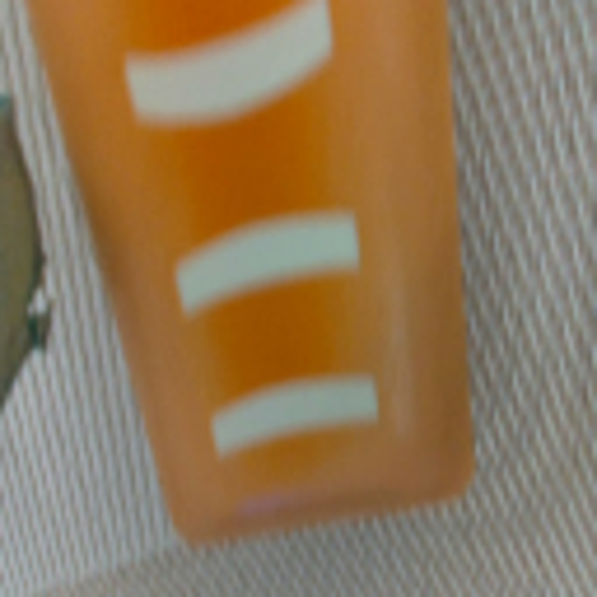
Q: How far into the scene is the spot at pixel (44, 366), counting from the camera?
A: Maybe 3.2 inches.
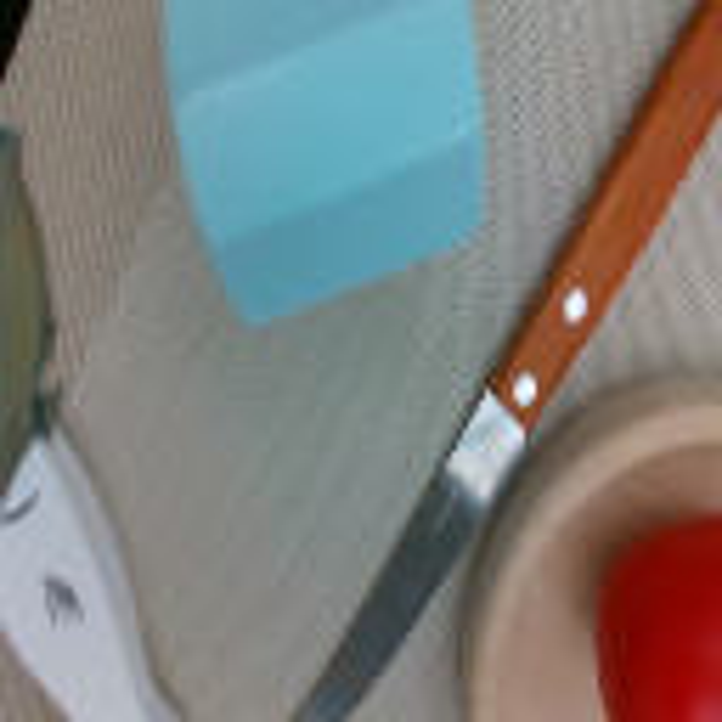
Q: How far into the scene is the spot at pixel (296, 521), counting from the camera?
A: Maybe 7.5 inches.
